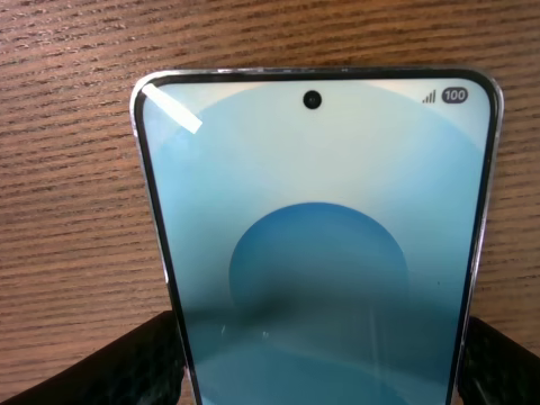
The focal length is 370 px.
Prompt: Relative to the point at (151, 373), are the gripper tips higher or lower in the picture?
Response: Higher

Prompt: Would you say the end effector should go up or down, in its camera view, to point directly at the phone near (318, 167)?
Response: Up

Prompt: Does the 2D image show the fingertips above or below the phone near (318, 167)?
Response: Below

